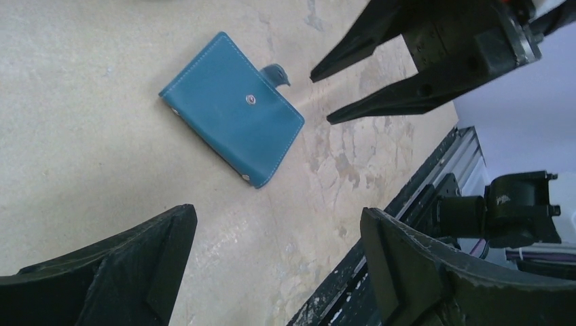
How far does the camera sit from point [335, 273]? About 30.7 cm
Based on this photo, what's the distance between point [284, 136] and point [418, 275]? About 18.7 cm
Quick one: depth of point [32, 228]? About 15.6 cm
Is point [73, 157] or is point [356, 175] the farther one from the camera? Point [356, 175]
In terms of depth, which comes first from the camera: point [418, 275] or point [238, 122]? Point [418, 275]
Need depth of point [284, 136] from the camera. About 25.6 cm
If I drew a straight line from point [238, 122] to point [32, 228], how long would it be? About 13.9 cm
